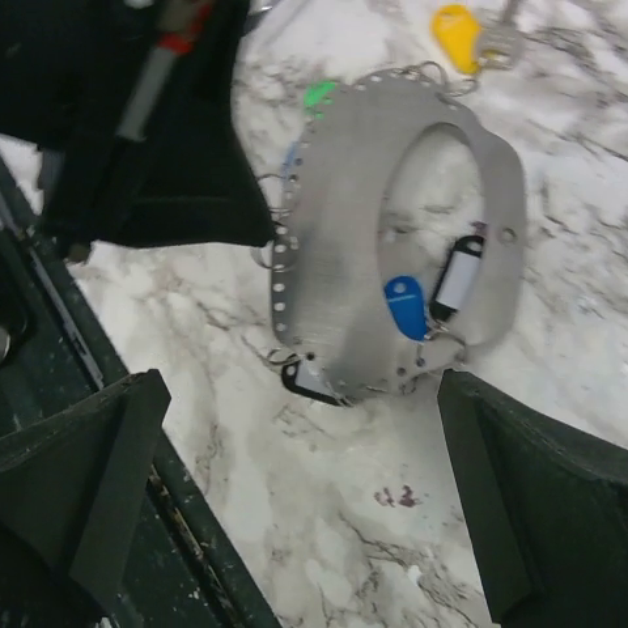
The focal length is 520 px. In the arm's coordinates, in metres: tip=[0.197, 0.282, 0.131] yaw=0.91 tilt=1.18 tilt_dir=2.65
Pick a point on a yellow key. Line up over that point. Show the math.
Yellow key: pixel (458, 33)
Going straight down, the gripper lands at: (401, 416)
Offset right in the image ≈ 0.047 m
Offset up in the image ≈ 0.206 m
Image right, in the arm's axes = (cos(yaw), sin(yaw)) = (cos(0.91), sin(0.91)) = (0.614, 0.790)
Image up, in the arm's axes = (-sin(yaw), cos(yaw)) = (-0.790, 0.614)
Move = offset right * image right + offset up * image up = 0.047 * (0.614, 0.790) + 0.206 * (-0.790, 0.614) = (-0.134, 0.164) m
New position = tip + move = (0.197, 0.282) + (-0.134, 0.164) = (0.063, 0.446) m
Distance to move = sqrt((-0.134)^2 + 0.164^2) = 0.212 m
Lined up before the move (within 0.02 m)? 0.212 >= 0.02, so no
